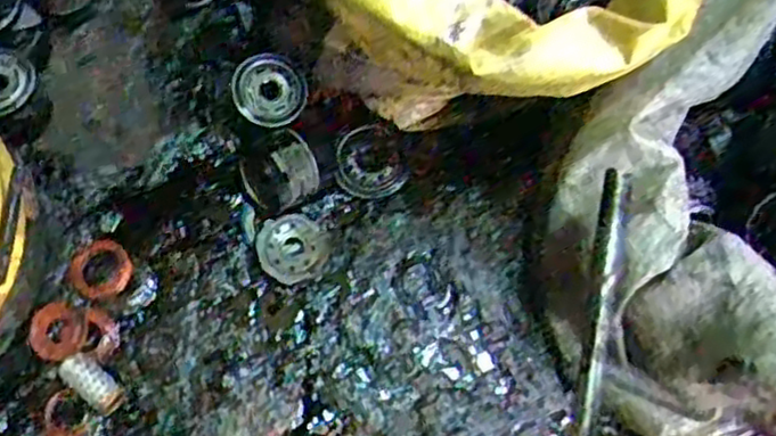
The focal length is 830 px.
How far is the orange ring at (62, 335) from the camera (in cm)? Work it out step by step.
Opposite edges: (28, 332), (88, 332)
Physical size ≈ 5.2 cm
Size in the image = 88 - 28 = 60 px
Depth = focal length * physical size / size in the image = 830 * 5.2 / 60 = 71.9 cm
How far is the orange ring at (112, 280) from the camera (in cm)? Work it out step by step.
Opposite edges: (67, 270), (134, 269)
Physical size ≈ 6.0 cm
Size in the image = sqrt((134 - 67)^2 + (270 - 269)^2) = 67 px
Depth = focal length * physical size / size in the image = 830 * 6.0 / 67 = 74.3 cm
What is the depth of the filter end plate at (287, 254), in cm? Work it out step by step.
Opposite edges: (254, 249), (329, 249)
Physical size ≈ 6.6 cm
Size in the image = 329 - 254 = 75 px
Depth = focal length * physical size / size in the image = 830 * 6.6 / 75 = 73.0 cm
